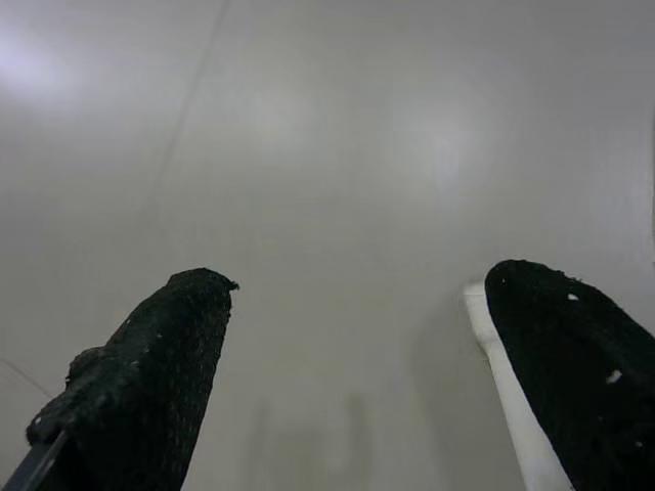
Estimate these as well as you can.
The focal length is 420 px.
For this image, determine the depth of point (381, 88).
41.0 centimetres.
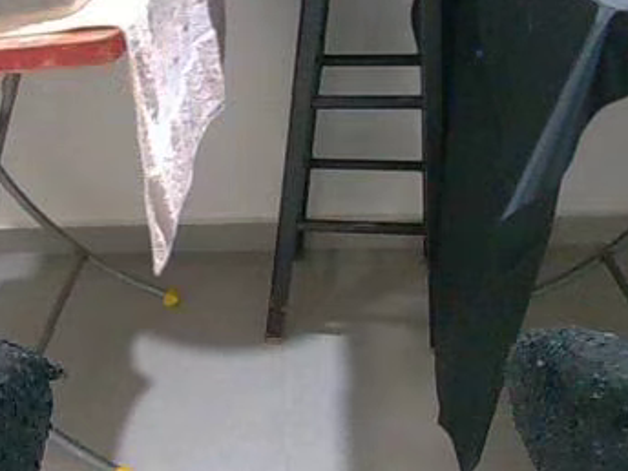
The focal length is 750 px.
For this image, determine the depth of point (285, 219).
124.1 centimetres.
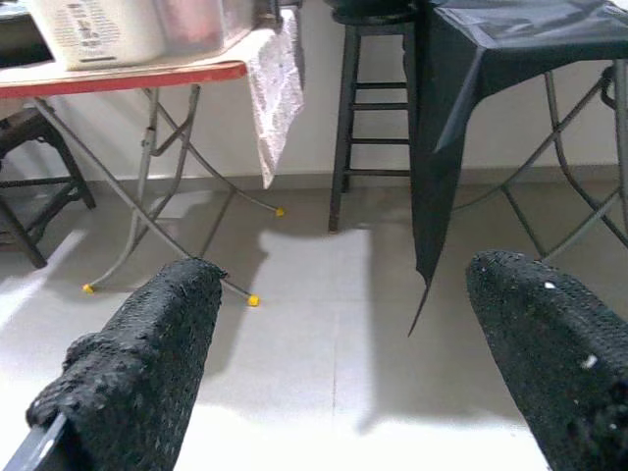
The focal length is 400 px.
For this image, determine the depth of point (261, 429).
90.6 centimetres.
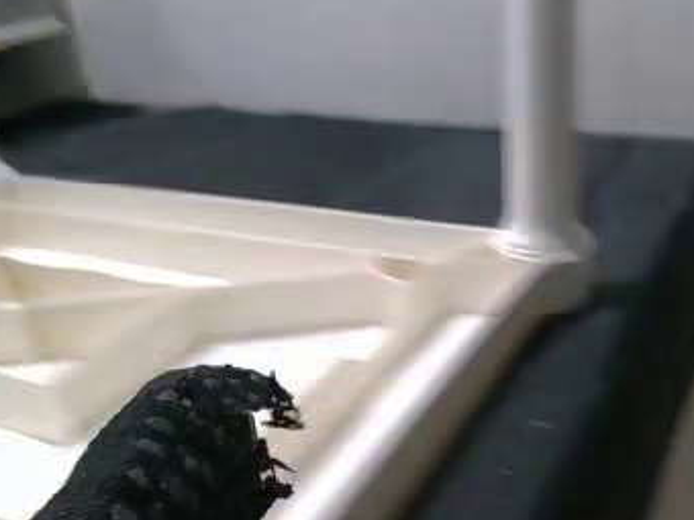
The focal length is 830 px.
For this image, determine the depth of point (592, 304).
44.4 centimetres.
